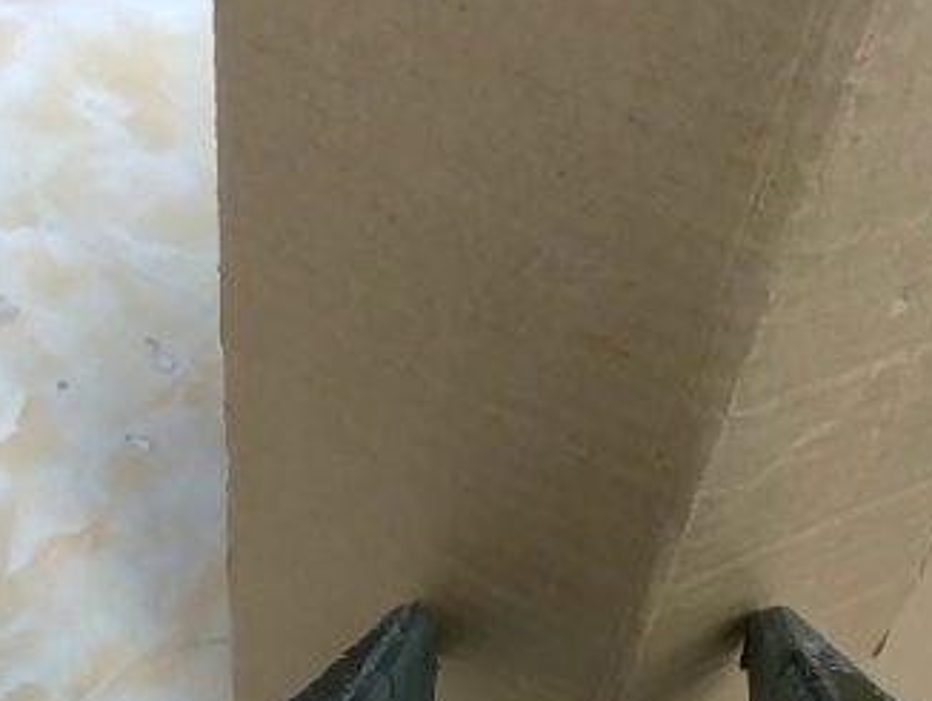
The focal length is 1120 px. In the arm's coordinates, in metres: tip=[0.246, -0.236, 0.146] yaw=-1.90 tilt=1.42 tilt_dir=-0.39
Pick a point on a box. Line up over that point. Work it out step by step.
Box: at (661, 190)
Spot straight below the gripper: (605, 637)
Gap right in the picture ≈ -0.017 m, after correcting for the viewing angle (in raw pixels, the point is right of the landing spot)
Gap up in the picture ≈ 0.019 m
Picture right, in the arm's axes = (cos(yaw), sin(yaw)) = (cos(-1.90), sin(-1.90)) = (-0.323, -0.946)
Picture up, in the arm's axes = (-sin(yaw), cos(yaw)) = (0.946, -0.323)
Move = gap right · picture right + gap up · picture up = -0.017 · (-0.323, -0.946) + 0.019 · (0.946, -0.323) = (0.023, 0.010) m
Goal = tip + move = (0.246, -0.236) + (0.023, 0.010) = (0.269, -0.226) m
Distance to move = √(0.023² + 0.010²) = 0.025 m
Lined up already (within 0.02 m)? 0.025 ≥ 0.02, so no
